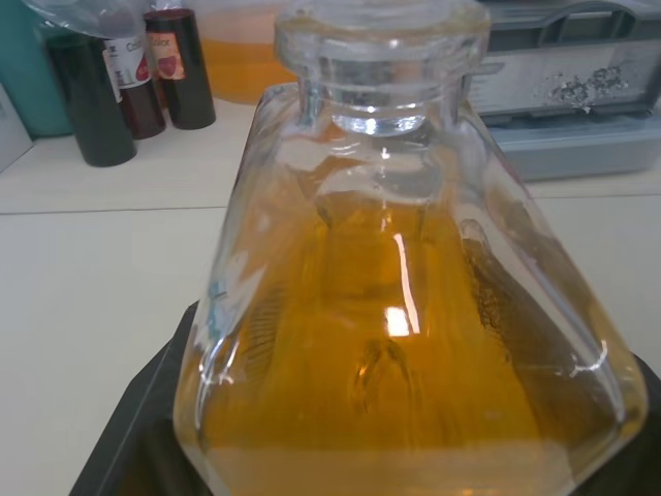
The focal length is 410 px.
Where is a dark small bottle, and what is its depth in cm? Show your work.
Pixel: (172, 57)
Edge pixels: (159, 73), (203, 64)
Size in the image = √((203 - 159)² + (73 - 64)²) = 45 px
Physical size ≈ 3.5 cm
Depth = focal length × physical size / size in the image = 410 × 3.5 / 45 = 31.9 cm
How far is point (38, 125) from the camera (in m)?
0.314
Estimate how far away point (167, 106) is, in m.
0.329
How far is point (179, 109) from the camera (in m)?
0.327
